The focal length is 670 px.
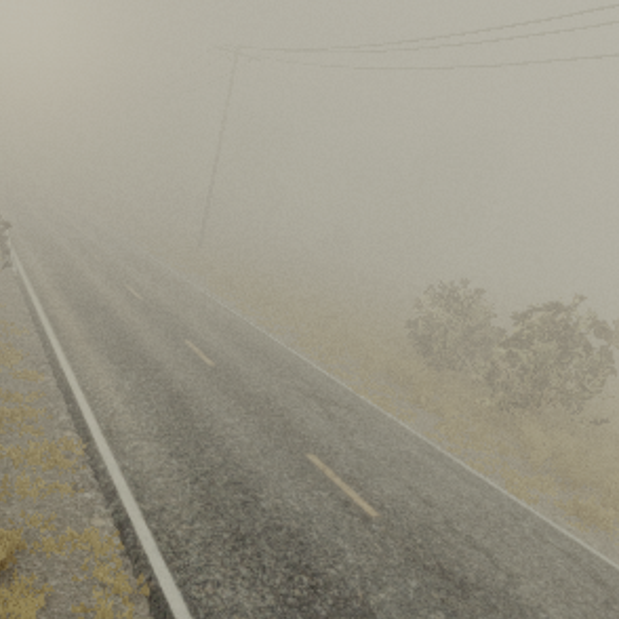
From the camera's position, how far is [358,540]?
9.24m

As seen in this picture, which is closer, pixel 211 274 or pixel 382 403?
pixel 382 403

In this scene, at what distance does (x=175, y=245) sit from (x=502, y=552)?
3352 cm

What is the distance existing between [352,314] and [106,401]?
1835 cm

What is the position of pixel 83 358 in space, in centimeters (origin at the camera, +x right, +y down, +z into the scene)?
(-520, 114, 1491)

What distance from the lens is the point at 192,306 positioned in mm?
23595

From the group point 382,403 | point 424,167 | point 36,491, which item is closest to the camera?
point 36,491

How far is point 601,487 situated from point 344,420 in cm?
559

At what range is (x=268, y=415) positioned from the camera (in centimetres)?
1360

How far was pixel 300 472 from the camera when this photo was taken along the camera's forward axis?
11.1 m

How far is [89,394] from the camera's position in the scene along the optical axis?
41.9 ft

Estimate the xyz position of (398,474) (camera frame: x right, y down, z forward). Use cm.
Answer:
(157, 300, 1208)

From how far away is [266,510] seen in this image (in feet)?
31.2

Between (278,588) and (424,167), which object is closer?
(278,588)

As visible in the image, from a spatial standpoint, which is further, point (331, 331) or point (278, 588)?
point (331, 331)

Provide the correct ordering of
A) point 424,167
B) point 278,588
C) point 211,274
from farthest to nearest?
1. point 424,167
2. point 211,274
3. point 278,588

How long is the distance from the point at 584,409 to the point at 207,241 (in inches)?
1300

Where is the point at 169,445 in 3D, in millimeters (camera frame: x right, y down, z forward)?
(-2404, 2321, 11106)
